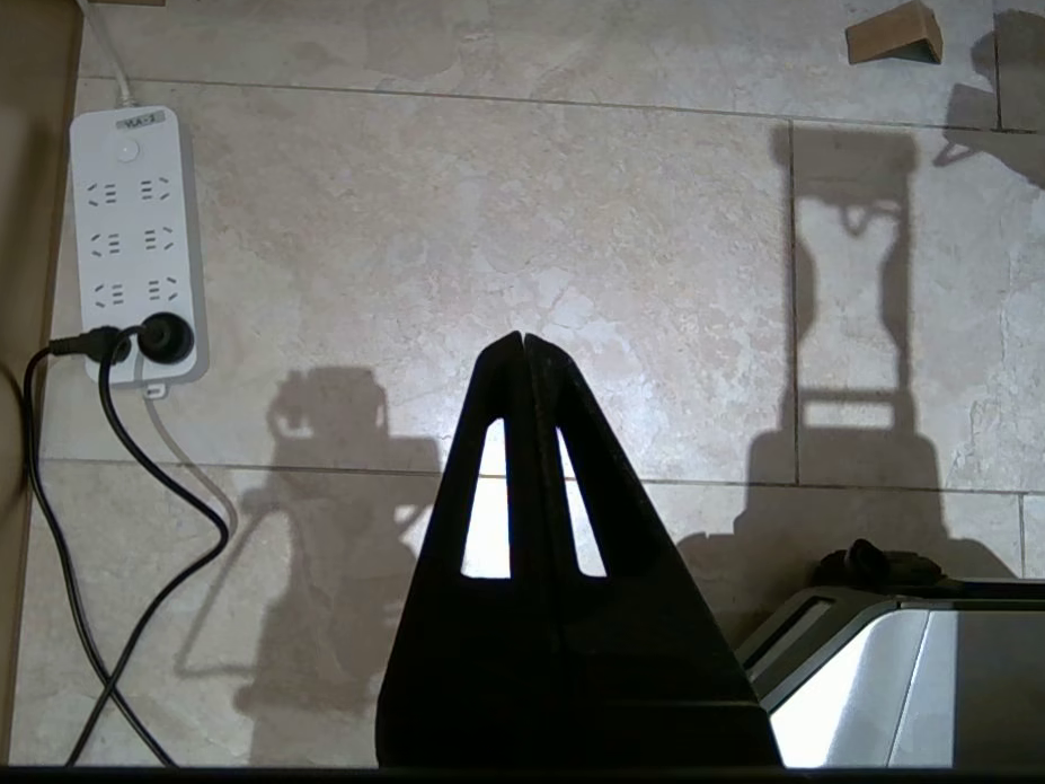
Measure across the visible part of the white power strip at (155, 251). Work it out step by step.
Actual size ~ 9.4 cm
Endpoints: (77, 257), (199, 248)
Size in the image = sqrt((199 - 77)**2 + (257 - 248)**2) = 122 px
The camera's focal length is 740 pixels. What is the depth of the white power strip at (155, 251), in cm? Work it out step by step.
Distance from the camera = focal length * actual size / size in the image = 740 * 9.4 / 122 = 57.0 cm
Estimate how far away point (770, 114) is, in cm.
65.9
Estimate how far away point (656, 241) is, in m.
0.642
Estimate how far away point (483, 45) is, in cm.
65.2
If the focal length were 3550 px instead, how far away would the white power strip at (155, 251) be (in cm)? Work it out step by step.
Distance from the camera = focal length * actual size / size in the image = 3550 * 9.4 / 122 = 273.5 cm
